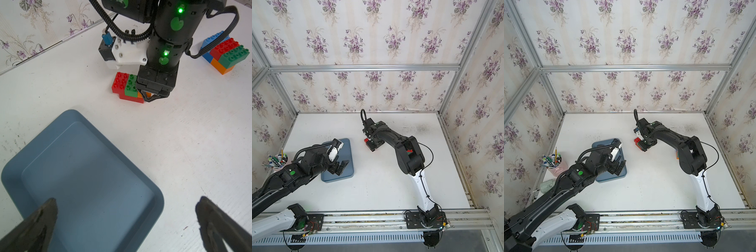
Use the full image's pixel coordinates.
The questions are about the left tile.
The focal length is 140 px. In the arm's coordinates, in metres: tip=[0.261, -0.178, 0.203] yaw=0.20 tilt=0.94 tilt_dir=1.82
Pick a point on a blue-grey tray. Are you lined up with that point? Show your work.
Blue-grey tray: pixel (81, 174)
Spot straight below the gripper: (135, 201)
Error right in the image ≈ -0.112 m
Error up in the image ≈ 0.046 m
Image right, in the arm's axes = (cos(yaw), sin(yaw)) = (cos(0.20), sin(0.20)) = (0.980, 0.199)
Image up, in the arm's axes = (-sin(yaw), cos(yaw)) = (-0.199, 0.980)
Move = error right * image right + error up * image up = -0.112 * (0.980, 0.199) + 0.046 * (-0.199, 0.980) = (-0.119, 0.023) m
Goal = tip + move = (0.261, -0.178) + (-0.119, 0.023) = (0.142, -0.155) m
Distance to move = sqrt((-0.119)^2 + 0.023^2) = 0.121 m
Lined up (within 0.02 m)? 0.121 >= 0.02, so no
